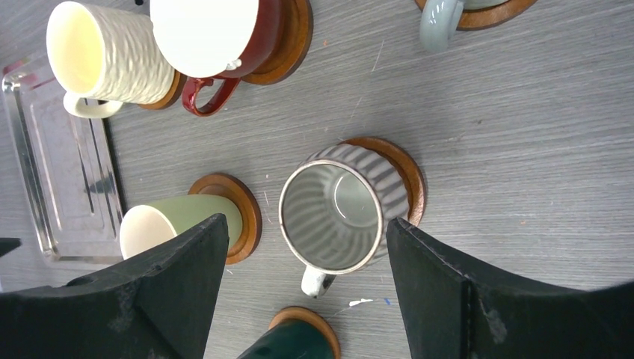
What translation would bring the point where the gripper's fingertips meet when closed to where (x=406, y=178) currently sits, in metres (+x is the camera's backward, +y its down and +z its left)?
(-0.131, -0.022, -0.084)

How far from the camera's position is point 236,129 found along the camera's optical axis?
367 millimetres

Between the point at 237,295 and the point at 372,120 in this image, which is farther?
the point at 237,295

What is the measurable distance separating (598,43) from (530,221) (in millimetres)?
135

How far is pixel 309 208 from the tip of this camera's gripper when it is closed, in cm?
14.3

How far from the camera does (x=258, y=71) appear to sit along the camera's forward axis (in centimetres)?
32.6

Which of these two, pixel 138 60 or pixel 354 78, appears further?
pixel 138 60

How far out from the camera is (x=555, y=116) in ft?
0.788

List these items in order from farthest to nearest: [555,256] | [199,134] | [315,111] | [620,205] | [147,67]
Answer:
[199,134] > [147,67] > [315,111] > [555,256] > [620,205]

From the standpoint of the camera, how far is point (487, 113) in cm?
25.9

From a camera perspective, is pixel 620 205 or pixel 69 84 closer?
pixel 620 205

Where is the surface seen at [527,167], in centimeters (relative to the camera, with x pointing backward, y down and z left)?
(-25.3, -1.3, -16.9)

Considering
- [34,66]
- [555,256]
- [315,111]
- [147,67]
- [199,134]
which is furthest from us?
[34,66]

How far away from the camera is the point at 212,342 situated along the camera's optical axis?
17.21 inches

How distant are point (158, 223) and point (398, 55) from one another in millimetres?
267

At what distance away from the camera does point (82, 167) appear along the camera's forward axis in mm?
502

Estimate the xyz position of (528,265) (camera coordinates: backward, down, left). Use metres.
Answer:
(-0.263, 0.068, -0.177)

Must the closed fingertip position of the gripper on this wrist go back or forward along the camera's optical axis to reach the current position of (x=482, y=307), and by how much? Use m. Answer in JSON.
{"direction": "back", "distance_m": 0.083}

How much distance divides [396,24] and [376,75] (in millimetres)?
45

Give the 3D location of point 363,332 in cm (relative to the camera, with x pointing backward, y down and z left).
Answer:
(-33.7, 15.6, -5.3)

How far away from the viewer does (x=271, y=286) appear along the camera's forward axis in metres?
0.379

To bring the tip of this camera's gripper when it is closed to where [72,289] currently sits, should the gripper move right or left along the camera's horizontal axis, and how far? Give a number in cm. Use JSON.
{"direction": "left", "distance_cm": 4.5}

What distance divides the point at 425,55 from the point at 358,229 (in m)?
0.164

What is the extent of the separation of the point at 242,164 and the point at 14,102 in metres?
0.491

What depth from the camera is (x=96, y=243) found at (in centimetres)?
51.8

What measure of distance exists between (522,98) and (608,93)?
51 mm

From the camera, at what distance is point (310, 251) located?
26.6 centimetres
